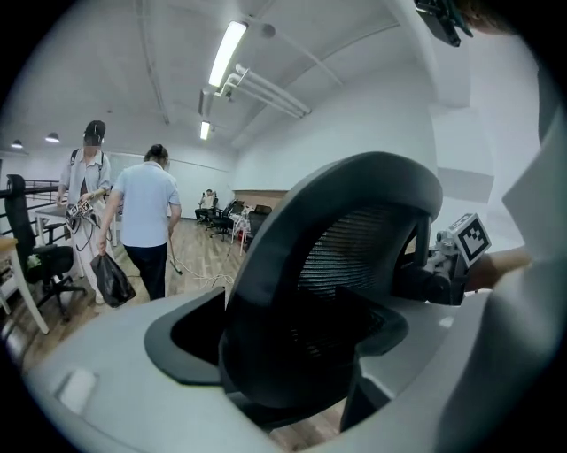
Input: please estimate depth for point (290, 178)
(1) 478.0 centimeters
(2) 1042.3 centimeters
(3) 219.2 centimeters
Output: 3
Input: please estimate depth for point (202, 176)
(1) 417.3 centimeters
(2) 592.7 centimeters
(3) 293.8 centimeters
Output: 1
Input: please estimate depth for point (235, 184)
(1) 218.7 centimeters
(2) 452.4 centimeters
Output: 2
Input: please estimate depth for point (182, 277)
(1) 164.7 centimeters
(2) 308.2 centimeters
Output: 1
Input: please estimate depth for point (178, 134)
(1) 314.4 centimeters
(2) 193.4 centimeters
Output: 1
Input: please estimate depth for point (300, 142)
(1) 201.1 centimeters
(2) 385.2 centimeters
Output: 1
